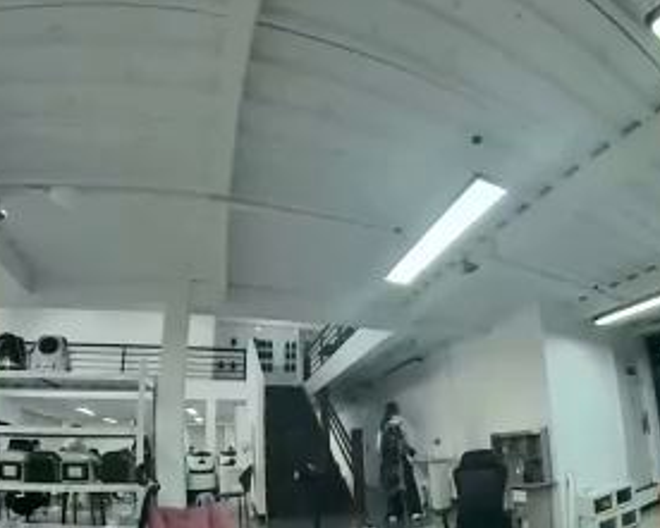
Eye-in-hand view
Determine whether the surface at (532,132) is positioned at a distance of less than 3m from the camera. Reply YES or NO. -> YES
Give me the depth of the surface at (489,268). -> roughly 3.25m
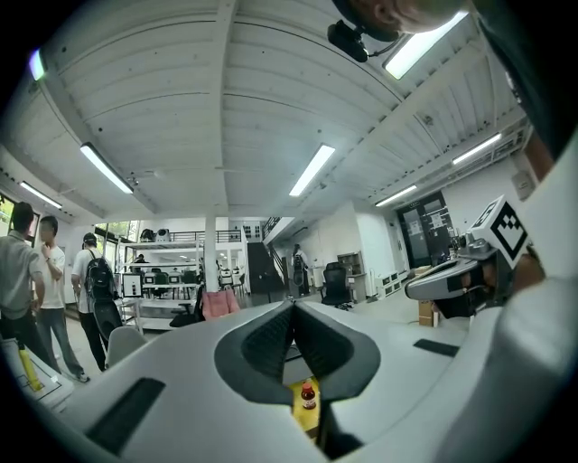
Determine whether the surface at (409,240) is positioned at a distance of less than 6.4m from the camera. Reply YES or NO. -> YES
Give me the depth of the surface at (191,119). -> roughly 1.10m
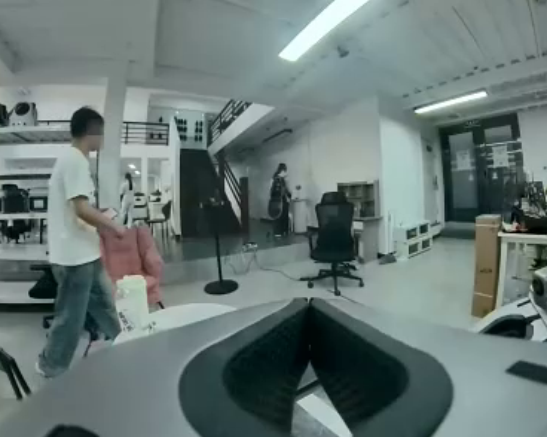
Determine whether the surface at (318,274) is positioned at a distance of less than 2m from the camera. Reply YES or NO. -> NO
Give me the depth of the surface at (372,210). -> roughly 3.48m
